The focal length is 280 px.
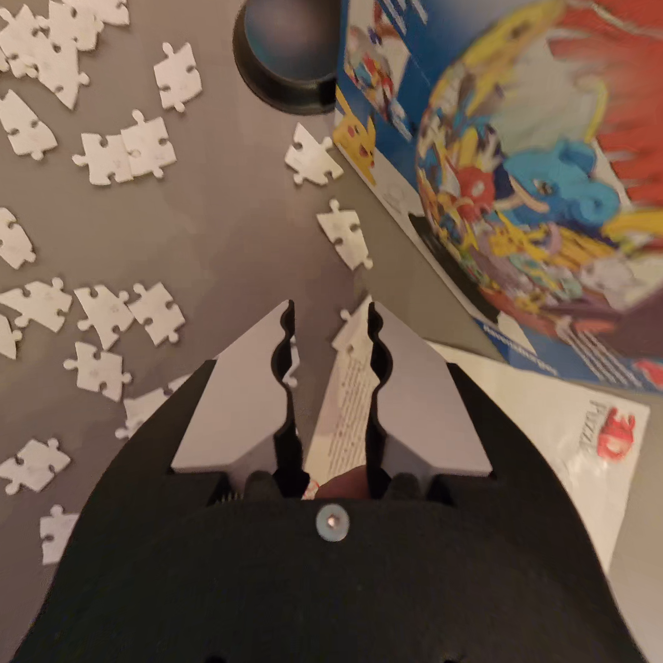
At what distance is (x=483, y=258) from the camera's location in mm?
134

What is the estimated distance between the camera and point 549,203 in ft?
0.293

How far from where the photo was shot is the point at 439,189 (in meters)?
0.127

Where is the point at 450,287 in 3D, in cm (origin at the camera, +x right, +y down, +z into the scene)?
(7.7, -2.8, 17.9)

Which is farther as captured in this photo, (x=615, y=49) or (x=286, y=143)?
(x=286, y=143)

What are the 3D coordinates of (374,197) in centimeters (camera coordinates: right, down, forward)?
(2.8, -8.8, 18.2)

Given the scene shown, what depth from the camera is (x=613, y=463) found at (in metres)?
0.184

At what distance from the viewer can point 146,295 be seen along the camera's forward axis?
173mm

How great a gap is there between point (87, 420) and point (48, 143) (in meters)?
0.172

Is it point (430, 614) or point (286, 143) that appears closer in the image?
point (430, 614)

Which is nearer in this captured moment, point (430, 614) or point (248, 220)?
point (430, 614)

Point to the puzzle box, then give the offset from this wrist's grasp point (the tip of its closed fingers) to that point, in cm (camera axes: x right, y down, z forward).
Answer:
[520,179], offset (6.2, -3.5, -6.0)

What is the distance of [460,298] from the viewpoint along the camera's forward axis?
177mm

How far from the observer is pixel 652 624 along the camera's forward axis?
0.599 feet

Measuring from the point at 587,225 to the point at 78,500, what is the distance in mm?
283

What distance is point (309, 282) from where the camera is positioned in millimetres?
180

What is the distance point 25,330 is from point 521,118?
0.874ft

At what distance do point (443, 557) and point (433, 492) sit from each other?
0.020 m
